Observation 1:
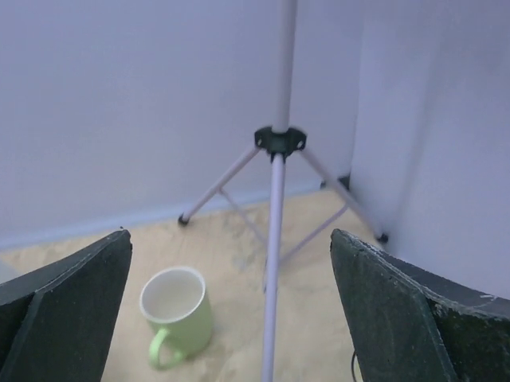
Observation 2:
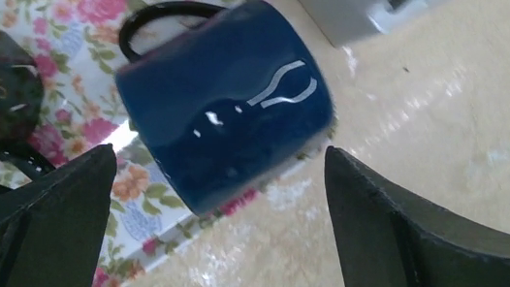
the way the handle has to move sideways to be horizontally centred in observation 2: right.
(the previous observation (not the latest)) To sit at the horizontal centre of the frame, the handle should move right.
